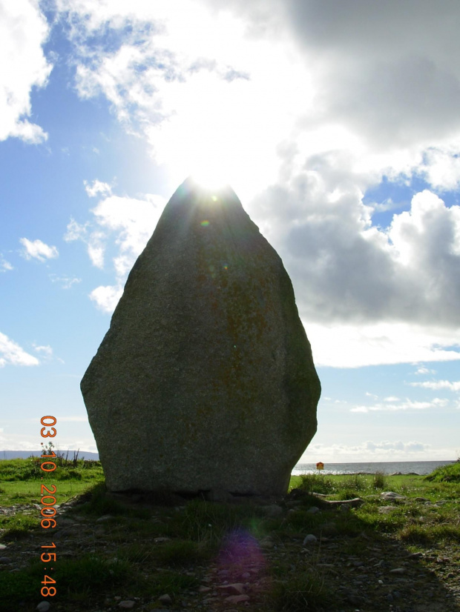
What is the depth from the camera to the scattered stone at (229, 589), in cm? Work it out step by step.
Opposite edges: (217, 589), (244, 588)
Physical size parallel to the image plane: about 27.9 cm
Size in pixels = sqrt((244 - 217)^2 + (589 - 588)^2) = 27 px
Focal length: about 510 px
Depth = focal length * physical size / size in pixels = 510 * 27.9 / 27 = 527.0 cm
